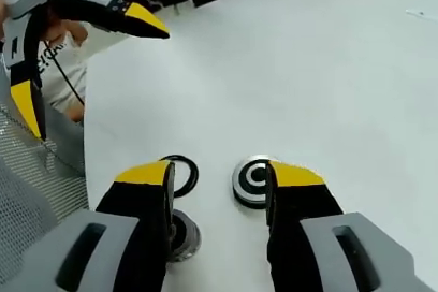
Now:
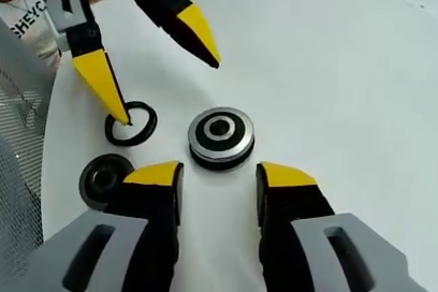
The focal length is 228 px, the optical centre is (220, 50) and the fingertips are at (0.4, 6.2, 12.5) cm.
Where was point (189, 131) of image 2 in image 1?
[233, 176]
